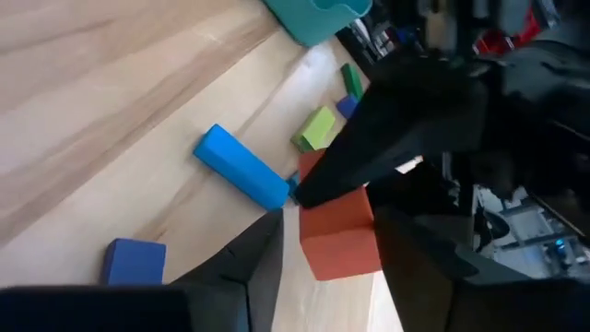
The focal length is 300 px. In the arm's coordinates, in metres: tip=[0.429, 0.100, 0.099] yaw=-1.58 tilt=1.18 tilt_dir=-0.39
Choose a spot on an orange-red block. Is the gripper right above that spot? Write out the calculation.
Orange-red block: at (336, 233)
Going straight down, the gripper lands at: (307, 227)
Offset right in the image: about 0.009 m
Offset up in the image: about -0.002 m
Image right, in the arm's axes = (cos(yaw), sin(yaw)) = (cos(-1.58), sin(-1.58)) = (-0.009, -1.000)
Image up, in the arm's axes = (-sin(yaw), cos(yaw)) = (1.000, -0.009)
Move = offset right * image right + offset up * image up = 0.009 * (-0.009, -1.000) + (-0.002) * (1.000, -0.009) = (-0.002, -0.009) m
New position = tip + move = (0.429, 0.100) + (-0.002, -0.009) = (0.427, 0.091) m
Length of the move = sqrt((-0.002)^2 + (-0.009)^2) = 0.009 m
Lined up (within 0.02 m)? 0.009 < 0.02, so yes
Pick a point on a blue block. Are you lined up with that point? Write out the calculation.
Blue block: at (219, 151)
Going straight down, the gripper lands at: (307, 227)
Offset right in the image: about -0.009 m
Offset up in the image: about 0.083 m
Image right, in the arm's axes = (cos(yaw), sin(yaw)) = (cos(-1.58), sin(-1.58)) = (-0.009, -1.000)
Image up, in the arm's axes = (-sin(yaw), cos(yaw)) = (1.000, -0.009)
Move = offset right * image right + offset up * image up = -0.009 * (-0.009, -1.000) + 0.083 * (1.000, -0.009) = (0.083, 0.008) m
New position = tip + move = (0.429, 0.100) + (0.083, 0.008) = (0.512, 0.108) m
Length of the move = sqrt(0.083^2 + 0.008^2) = 0.083 m
Lined up (within 0.02 m)? 0.083 >= 0.02, so no
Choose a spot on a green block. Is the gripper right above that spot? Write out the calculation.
Green block: at (308, 138)
Going straight down, the gripper lands at: (307, 227)
Offset right in the image: about 0.077 m
Offset up in the image: about 0.150 m
Image right, in the arm's axes = (cos(yaw), sin(yaw)) = (cos(-1.58), sin(-1.58)) = (-0.009, -1.000)
Image up, in the arm's axes = (-sin(yaw), cos(yaw)) = (1.000, -0.009)
Move = offset right * image right + offset up * image up = 0.077 * (-0.009, -1.000) + 0.150 * (1.000, -0.009) = (0.149, -0.078) m
New position = tip + move = (0.429, 0.100) + (0.149, -0.078) = (0.578, 0.022) m
Length of the move = sqrt(0.149^2 + (-0.078)^2) = 0.168 m
Lined up (within 0.02 m)? 0.168 >= 0.02, so no
